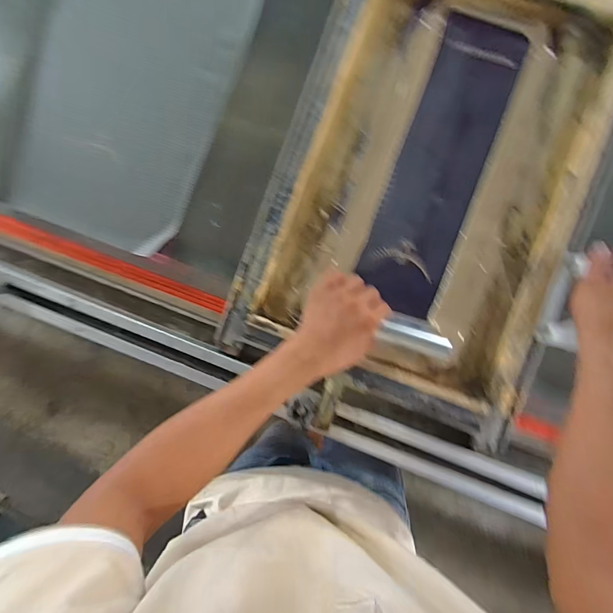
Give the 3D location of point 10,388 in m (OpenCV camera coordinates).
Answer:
(-1.221, 0.331, 1.506)

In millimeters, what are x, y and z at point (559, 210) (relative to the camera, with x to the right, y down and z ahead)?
(347, -133, 487)

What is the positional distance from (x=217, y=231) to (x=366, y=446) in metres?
0.385

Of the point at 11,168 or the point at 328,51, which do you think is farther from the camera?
the point at 11,168

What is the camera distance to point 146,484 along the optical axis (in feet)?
1.042

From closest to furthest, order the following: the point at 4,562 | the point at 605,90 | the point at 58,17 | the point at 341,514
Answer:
the point at 4,562, the point at 341,514, the point at 605,90, the point at 58,17

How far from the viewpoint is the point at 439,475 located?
51.5 centimetres

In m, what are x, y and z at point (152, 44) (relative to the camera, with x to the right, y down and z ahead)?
(-0.243, -0.415, 0.542)

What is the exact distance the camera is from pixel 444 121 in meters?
0.508

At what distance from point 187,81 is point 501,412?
676mm

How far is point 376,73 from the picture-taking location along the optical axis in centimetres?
50.3

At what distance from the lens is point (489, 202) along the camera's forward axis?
20.10 inches

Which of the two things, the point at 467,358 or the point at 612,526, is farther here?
the point at 467,358

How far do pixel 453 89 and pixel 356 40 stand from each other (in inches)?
6.21

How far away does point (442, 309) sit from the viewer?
52.1cm

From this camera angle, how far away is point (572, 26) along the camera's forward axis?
0.476 meters

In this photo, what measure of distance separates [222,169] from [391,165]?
255mm

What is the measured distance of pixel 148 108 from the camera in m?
0.563

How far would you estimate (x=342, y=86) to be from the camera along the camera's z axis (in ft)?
1.645

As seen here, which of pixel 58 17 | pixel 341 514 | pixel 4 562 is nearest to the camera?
pixel 4 562

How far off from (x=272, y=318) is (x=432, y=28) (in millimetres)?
488

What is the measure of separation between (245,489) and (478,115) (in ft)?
2.029

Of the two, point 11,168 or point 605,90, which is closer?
point 605,90
